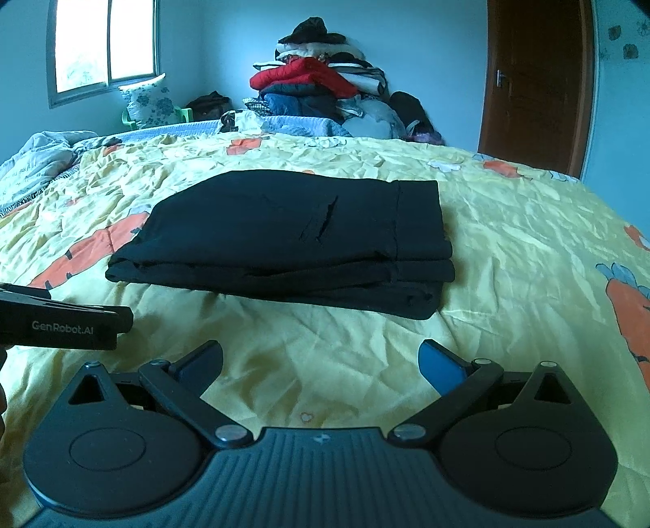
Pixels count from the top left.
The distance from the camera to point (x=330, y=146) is 2 ft.
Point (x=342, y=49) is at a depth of 6 ft.
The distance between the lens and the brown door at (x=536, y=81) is 5 ft.
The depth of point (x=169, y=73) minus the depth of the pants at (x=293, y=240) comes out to 6 ft.
